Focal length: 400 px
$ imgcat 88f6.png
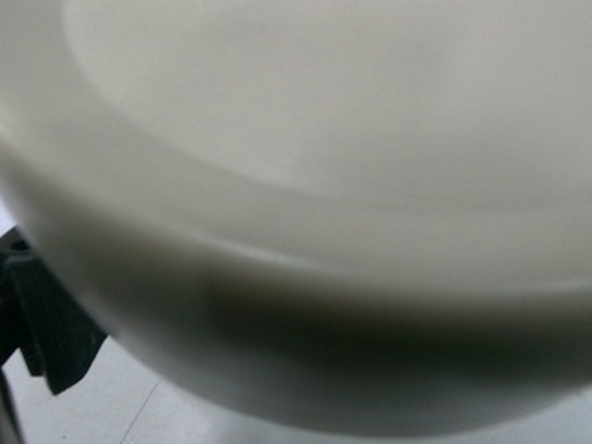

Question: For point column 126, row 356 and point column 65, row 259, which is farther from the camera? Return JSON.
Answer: {"value": "point column 126, row 356"}

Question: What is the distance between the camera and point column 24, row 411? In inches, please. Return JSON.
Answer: {"value_in": 6.4}

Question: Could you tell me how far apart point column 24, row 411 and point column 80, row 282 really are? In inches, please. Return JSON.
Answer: {"value_in": 5.1}

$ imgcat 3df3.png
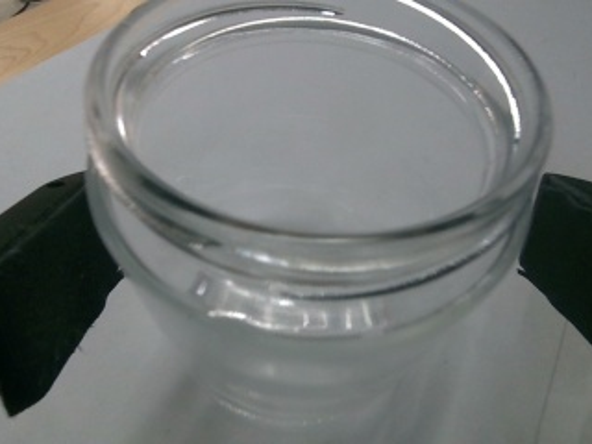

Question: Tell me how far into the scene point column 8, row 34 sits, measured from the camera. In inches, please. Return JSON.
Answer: {"value_in": 11.0}

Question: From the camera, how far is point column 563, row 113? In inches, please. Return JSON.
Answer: {"value_in": 9.4}

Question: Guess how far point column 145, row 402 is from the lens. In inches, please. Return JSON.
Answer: {"value_in": 5.2}

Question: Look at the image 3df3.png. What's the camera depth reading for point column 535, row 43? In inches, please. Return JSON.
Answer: {"value_in": 11.2}

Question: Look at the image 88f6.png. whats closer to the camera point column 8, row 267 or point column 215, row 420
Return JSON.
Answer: {"value": "point column 8, row 267"}

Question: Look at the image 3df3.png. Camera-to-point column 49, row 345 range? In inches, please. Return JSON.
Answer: {"value_in": 2.6}

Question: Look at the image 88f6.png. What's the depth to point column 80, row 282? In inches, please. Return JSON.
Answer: {"value_in": 3.0}

